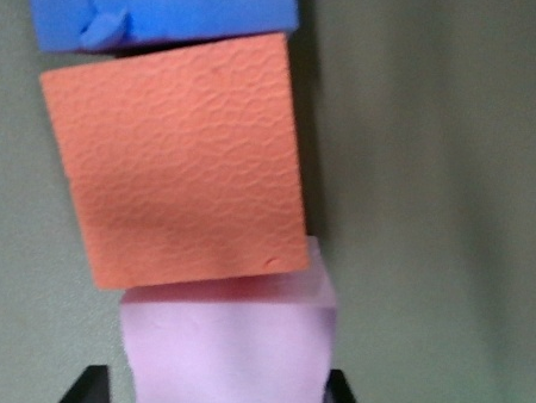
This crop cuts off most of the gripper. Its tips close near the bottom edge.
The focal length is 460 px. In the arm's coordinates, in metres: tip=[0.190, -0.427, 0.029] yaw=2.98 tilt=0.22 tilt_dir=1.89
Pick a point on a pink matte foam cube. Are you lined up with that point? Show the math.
Pink matte foam cube: at (225, 379)
Spot straight below the gripper: (215, 401)
Offset right in the image ≈ 0.003 m
Offset up in the image ≈ 0.025 m
Image right, in the arm's axes = (cos(yaw), sin(yaw)) = (cos(2.98), sin(2.98)) = (-0.987, 0.161)
Image up, in the arm's axes = (-sin(yaw), cos(yaw)) = (-0.161, -0.987)
Move = offset right × image right + offset up × image up = 0.003 × (-0.987, 0.161) + 0.025 × (-0.161, -0.987) = (-0.007, -0.024) m
Goal = tip + move = (0.190, -0.427) + (-0.007, -0.024) = (0.183, -0.451) m
Length of the move = √((-0.007)² + (-0.024)²) = 0.025 m
Lined up (within 0.02 m)? 0.025 ≥ 0.02, so no
